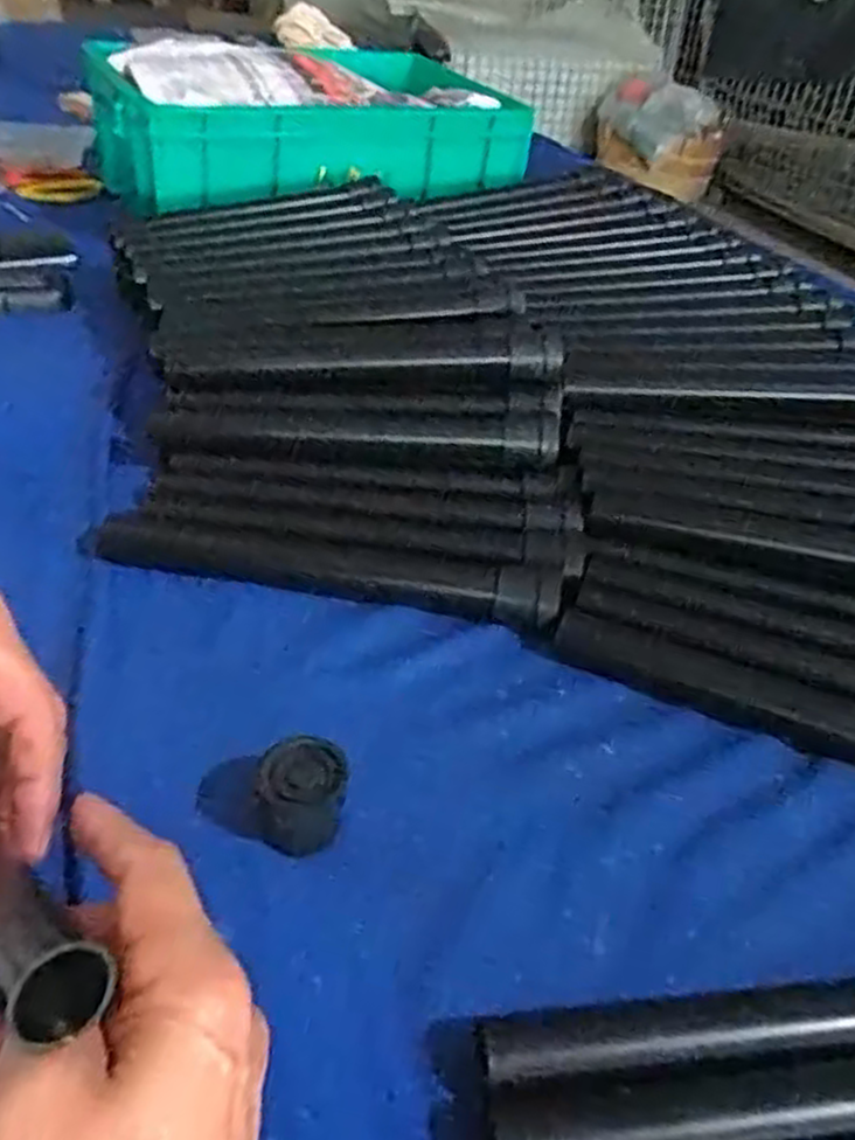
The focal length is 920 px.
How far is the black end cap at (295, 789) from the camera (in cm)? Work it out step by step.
Edge pixels: (300, 735), (300, 859)
Physical span ≈ 4.9 cm
Span in the image = 859 - 735 = 124 px
Depth = focal length × physical span / span in the image = 920 × 4.9 / 124 = 36.4 cm
